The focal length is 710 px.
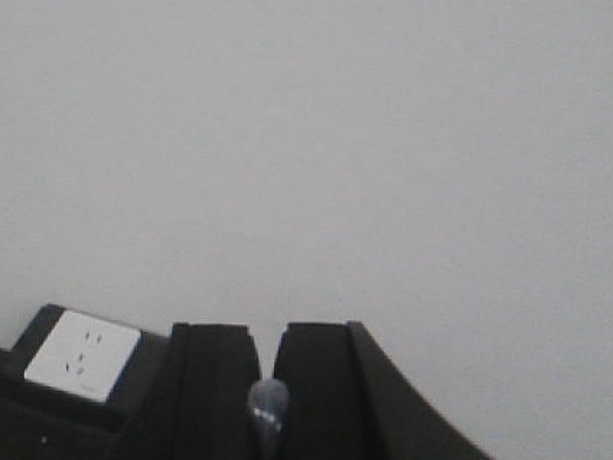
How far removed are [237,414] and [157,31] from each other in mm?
649

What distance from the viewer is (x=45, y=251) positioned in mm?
760

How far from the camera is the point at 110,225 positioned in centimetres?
74.3

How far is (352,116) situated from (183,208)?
7.76 inches

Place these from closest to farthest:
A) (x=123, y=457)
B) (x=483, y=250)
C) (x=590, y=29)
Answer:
1. (x=123, y=457)
2. (x=590, y=29)
3. (x=483, y=250)

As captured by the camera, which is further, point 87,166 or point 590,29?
point 87,166

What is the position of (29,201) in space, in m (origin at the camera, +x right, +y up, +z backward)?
(-0.297, 0.031, -0.750)

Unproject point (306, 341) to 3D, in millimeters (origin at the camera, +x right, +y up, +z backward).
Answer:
(0, -17, -108)

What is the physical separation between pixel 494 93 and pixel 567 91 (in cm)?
6.3

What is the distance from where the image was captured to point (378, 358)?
0.344 feet

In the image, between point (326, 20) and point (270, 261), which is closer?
point (326, 20)

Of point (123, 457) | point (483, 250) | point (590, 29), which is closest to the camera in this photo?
point (123, 457)

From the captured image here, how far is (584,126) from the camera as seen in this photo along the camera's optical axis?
0.656 metres

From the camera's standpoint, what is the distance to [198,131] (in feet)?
2.325

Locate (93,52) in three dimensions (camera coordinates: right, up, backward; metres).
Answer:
(-0.217, 0.181, -0.706)

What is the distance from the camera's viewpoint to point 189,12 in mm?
685

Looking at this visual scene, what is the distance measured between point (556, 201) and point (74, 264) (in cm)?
49.1

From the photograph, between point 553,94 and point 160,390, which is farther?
point 553,94

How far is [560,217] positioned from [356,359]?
2.011ft

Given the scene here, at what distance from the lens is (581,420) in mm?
710

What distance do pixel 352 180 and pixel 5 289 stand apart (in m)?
0.402

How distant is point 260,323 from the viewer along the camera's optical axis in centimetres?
74.5

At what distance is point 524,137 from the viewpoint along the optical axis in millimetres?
666
